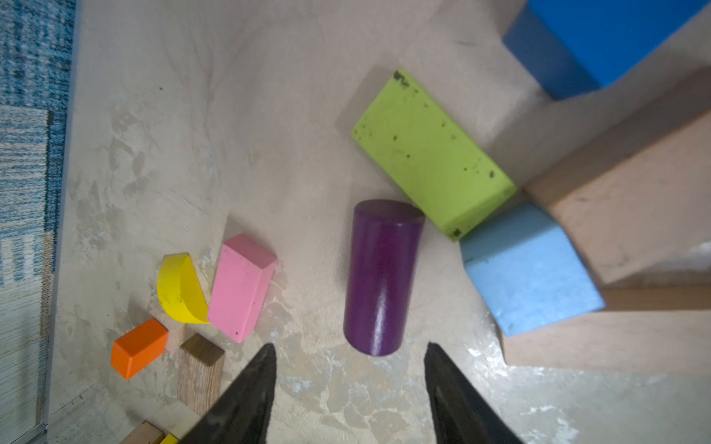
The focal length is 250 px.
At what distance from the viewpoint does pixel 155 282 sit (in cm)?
20.1

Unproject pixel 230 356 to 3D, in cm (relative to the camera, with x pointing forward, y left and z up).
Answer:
(19.4, 9.4, -9.9)

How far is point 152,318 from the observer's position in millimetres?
213

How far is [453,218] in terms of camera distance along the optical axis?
98 mm

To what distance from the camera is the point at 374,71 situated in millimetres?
108

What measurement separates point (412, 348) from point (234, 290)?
0.11 metres

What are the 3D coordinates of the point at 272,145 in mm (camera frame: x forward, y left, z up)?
(134, 42, 37)

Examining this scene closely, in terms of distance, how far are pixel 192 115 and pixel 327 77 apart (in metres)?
0.09

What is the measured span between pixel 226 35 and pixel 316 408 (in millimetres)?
221

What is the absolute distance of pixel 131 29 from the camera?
0.476 ft

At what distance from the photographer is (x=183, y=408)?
24.0 centimetres

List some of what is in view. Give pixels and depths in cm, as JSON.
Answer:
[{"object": "pink block", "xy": [241, 286], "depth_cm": 14.8}, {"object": "blue cube", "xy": [600, 41], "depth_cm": 6.2}, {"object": "lime block", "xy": [431, 153], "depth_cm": 9.4}, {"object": "light blue block", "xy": [527, 269], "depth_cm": 8.0}]

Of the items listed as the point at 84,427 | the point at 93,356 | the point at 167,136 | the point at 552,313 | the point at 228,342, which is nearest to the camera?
the point at 552,313

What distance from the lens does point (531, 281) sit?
8.1 centimetres

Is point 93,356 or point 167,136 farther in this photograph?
point 93,356

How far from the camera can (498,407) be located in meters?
0.13

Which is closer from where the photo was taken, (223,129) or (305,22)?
(305,22)

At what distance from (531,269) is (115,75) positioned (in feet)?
0.80
